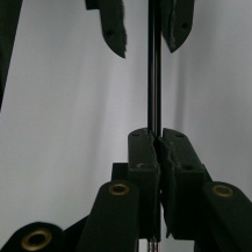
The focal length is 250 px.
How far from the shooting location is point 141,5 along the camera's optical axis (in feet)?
0.663

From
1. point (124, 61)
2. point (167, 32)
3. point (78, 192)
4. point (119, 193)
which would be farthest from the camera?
point (124, 61)

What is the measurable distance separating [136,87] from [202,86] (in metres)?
0.050

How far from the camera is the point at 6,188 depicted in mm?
166

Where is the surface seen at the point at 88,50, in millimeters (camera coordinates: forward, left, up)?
(191, 28, 57)

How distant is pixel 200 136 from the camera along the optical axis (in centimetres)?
17.9

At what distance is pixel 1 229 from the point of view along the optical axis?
0.160 meters

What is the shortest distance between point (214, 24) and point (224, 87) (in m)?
0.054

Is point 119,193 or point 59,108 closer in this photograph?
point 119,193

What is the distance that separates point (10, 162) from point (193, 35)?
6.47 inches

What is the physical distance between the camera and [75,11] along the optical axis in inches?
7.82

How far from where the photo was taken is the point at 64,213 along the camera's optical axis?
0.164m

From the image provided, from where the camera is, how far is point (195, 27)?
0.200 m

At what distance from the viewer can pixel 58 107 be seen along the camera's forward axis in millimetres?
180

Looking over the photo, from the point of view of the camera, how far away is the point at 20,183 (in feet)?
0.548

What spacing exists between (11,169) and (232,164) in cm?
15.2

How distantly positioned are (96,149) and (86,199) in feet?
0.111

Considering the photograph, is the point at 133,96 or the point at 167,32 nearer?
the point at 167,32

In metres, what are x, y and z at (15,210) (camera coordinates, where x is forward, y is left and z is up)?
(0.163, 0.071, -0.055)

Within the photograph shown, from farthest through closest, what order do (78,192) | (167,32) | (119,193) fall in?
(78,192), (167,32), (119,193)

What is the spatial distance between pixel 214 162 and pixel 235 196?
0.380 feet

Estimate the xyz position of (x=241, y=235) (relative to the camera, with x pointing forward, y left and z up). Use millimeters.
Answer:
(52, -24, -23)

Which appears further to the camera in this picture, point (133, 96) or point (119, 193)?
point (133, 96)
